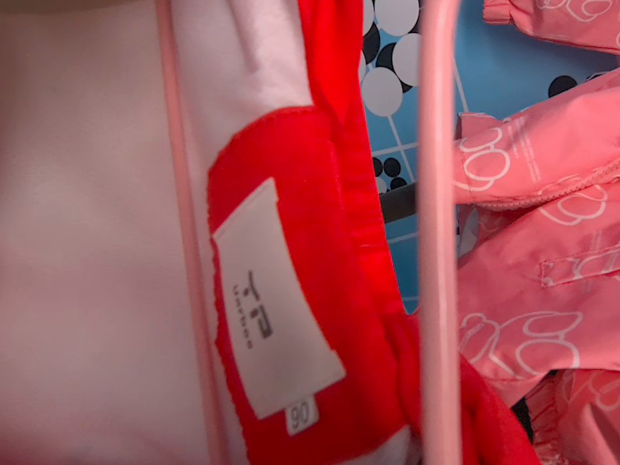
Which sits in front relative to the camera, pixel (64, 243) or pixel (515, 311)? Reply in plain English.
Pixel (64, 243) sits closer.
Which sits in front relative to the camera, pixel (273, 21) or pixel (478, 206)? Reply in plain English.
Pixel (273, 21) sits closer.
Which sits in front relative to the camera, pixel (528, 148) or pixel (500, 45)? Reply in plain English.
Pixel (528, 148) sits closer.
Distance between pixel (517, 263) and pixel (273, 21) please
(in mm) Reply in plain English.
About 162 mm, straight-line.
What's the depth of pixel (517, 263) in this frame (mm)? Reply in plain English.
It's 212 mm away.
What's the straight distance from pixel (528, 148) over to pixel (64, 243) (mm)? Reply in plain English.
About 201 mm apart.
